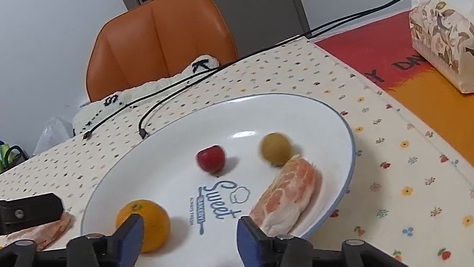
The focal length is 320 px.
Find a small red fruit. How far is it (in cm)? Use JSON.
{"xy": [211, 157], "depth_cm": 26.6}
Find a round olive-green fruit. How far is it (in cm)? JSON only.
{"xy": [276, 149], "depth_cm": 23.7}
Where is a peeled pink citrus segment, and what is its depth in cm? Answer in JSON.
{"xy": [286, 196], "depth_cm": 18.2}
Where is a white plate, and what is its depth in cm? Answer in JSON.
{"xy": [331, 127], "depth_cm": 21.1}
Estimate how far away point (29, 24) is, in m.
1.549
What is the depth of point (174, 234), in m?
0.232
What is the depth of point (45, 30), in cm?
157.8
